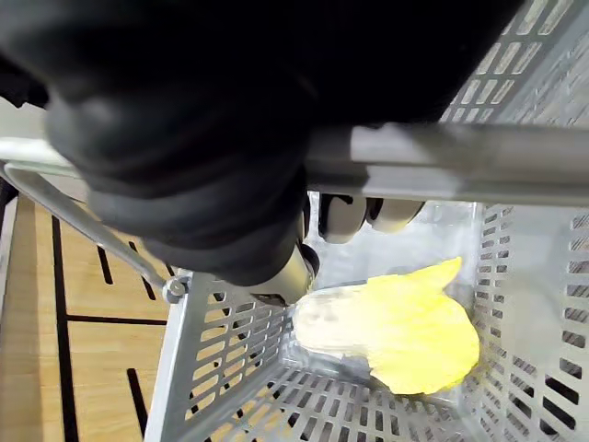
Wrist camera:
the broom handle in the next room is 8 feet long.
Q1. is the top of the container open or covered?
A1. the top is open.

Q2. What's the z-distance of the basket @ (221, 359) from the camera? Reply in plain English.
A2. In camera coordinates, the basket @ (221, 359) has a depth of 25.3 cm.

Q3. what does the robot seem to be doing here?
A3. it seems to be reaching in to pick up or put down the yellow and white item.

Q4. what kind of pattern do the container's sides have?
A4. they're covered in rows of small slots.

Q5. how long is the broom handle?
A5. it's 8 feet long.

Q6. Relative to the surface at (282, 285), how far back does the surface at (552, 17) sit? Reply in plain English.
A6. Relative to the surface at (282, 285), the surface at (552, 17) is further back by 6.8 cm.

